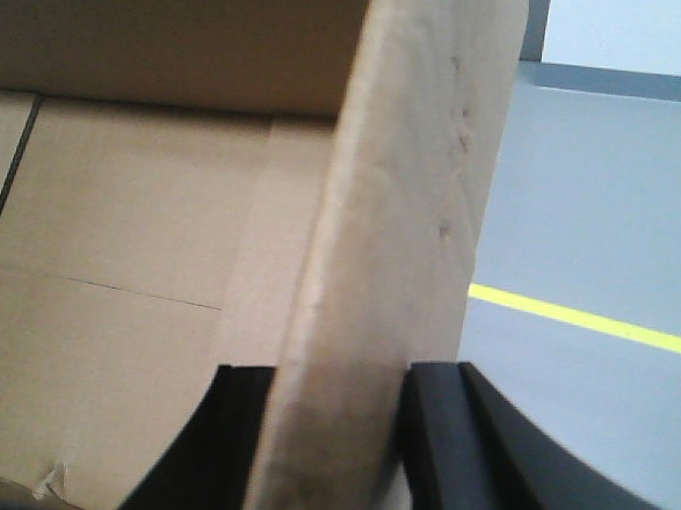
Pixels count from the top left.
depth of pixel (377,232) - 0.095 m.
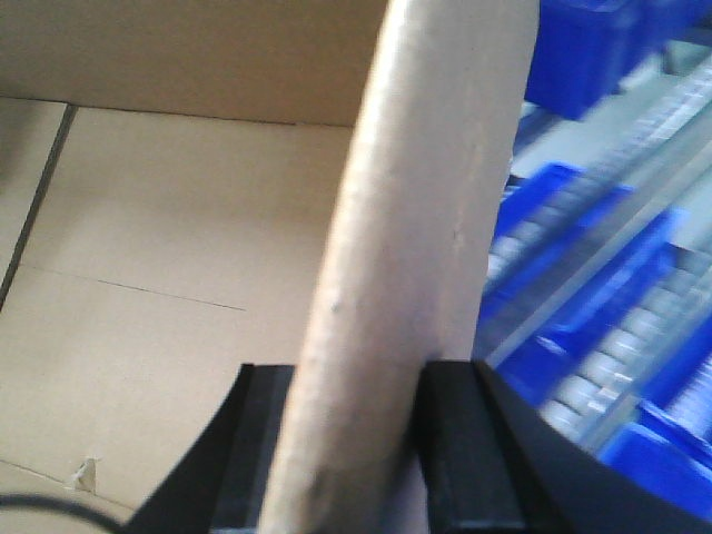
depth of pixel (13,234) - 0.418 m.
